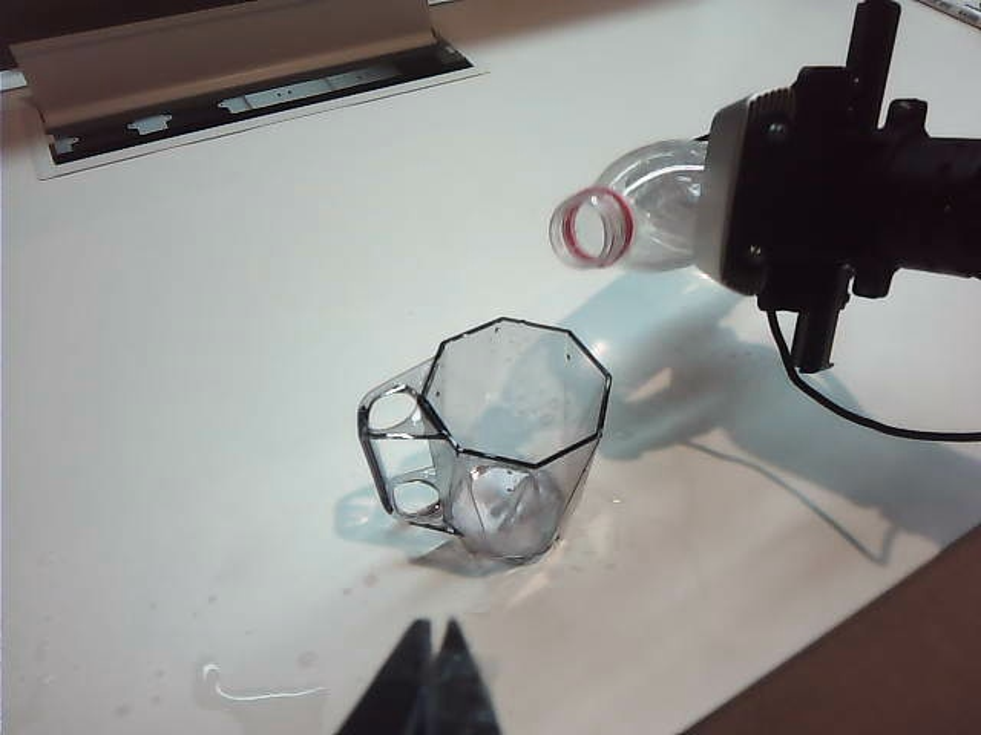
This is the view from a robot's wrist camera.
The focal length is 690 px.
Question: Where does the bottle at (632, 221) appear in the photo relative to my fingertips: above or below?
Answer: The bottle at (632, 221) appears above the fingertips in the photo.

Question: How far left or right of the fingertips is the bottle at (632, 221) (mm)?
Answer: Something like 60 millimeters right.

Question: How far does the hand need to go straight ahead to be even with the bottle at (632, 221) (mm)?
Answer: Roughly 216 millimeters.

